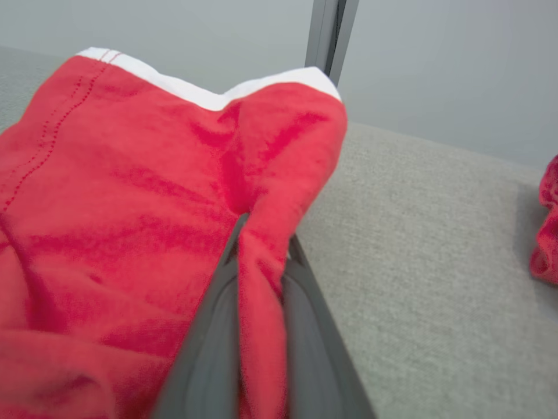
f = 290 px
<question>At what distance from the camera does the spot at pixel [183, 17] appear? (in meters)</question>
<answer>Looks like 0.518 m.</answer>
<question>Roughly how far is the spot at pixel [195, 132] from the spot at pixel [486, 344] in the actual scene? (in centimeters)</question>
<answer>The distance is about 16.7 cm.</answer>
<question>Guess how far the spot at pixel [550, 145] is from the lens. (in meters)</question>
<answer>Looks like 0.474 m.</answer>
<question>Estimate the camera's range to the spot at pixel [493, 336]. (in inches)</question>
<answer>Close to 5.2 in.</answer>
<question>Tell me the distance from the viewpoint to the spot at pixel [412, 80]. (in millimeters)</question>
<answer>475 mm or so.</answer>
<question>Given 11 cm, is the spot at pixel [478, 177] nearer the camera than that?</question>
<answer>No</answer>
